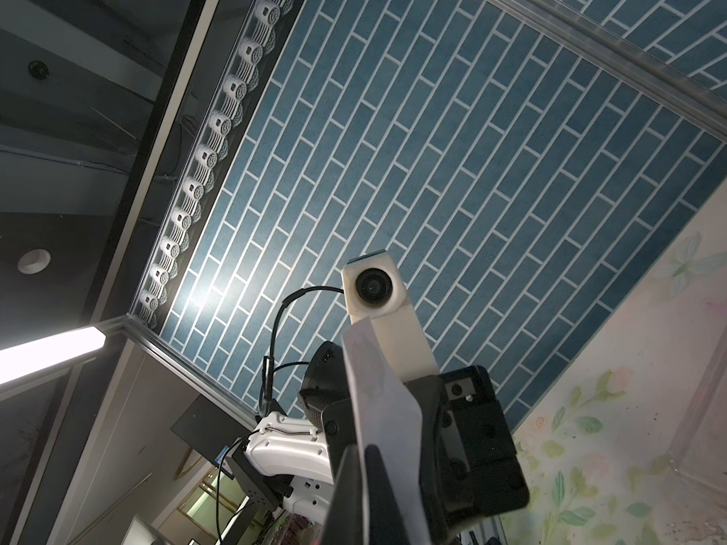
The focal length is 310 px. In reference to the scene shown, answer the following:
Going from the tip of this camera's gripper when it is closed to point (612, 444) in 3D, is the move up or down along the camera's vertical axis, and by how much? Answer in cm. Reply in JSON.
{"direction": "down", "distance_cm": 16.8}

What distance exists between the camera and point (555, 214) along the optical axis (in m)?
0.614

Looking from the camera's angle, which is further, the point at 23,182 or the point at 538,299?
the point at 23,182

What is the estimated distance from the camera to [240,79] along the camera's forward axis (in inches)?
26.89

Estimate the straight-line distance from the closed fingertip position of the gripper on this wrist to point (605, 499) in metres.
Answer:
0.479

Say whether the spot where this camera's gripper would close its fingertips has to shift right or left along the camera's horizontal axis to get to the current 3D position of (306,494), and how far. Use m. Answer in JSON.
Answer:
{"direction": "left", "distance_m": 0.078}

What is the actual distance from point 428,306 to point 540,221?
10.69 inches

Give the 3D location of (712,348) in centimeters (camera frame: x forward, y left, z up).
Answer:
(38.3, -42.7, -8.7)

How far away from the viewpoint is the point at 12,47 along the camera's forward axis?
1.468m

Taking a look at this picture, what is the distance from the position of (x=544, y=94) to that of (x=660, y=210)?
11.46 inches

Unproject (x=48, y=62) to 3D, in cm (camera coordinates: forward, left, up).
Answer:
(159.4, 165.4, 102.5)

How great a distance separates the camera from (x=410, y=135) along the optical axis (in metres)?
0.650

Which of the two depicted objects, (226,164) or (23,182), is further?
(23,182)

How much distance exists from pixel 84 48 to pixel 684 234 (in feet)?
8.587

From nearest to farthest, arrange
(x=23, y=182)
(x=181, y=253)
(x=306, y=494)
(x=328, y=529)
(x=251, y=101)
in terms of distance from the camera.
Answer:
1. (x=328, y=529)
2. (x=306, y=494)
3. (x=251, y=101)
4. (x=181, y=253)
5. (x=23, y=182)

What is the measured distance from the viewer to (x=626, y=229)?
595mm

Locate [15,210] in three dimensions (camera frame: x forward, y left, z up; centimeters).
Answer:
(161.8, 188.7, 31.1)

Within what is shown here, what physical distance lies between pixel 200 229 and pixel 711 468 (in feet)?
2.974

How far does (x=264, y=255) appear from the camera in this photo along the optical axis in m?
0.741

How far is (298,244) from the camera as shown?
2.371ft

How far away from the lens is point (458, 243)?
0.656 metres

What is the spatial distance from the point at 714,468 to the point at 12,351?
1013 mm

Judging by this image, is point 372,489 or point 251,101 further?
point 251,101

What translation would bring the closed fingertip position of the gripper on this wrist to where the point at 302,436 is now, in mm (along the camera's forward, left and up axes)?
(290, 76, -142)

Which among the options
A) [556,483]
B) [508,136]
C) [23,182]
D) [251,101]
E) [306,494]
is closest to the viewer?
[306,494]

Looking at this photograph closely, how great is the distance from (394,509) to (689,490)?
445 mm

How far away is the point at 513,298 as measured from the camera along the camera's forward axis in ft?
2.121
